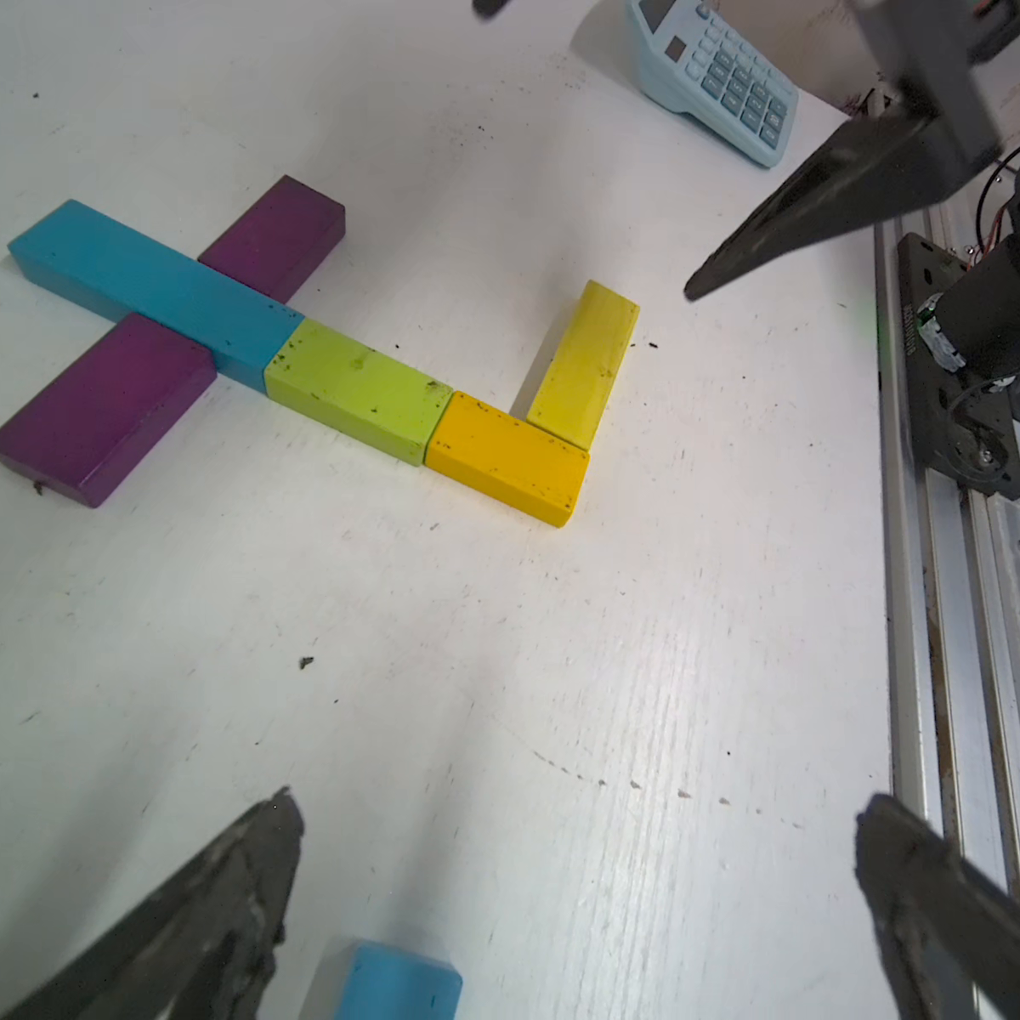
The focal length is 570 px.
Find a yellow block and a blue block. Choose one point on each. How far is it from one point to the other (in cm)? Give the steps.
Yellow block: at (492, 451), depth: about 21.8 cm
Blue block: at (78, 252), depth: about 20.0 cm
Offset in the image plane: about 15.6 cm
Depth offset = 21.8 - 20.0 = 1.8 cm
Straight-line distance = sqrt(offset in the image plane^2 + depth offset^2) = sqrt(15.6^2 + 1.8^2) = 15.7 cm
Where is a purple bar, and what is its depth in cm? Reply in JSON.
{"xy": [288, 231], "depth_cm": 23.4}
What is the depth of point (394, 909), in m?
0.16
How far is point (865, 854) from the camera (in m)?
0.09
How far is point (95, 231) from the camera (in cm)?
20.5
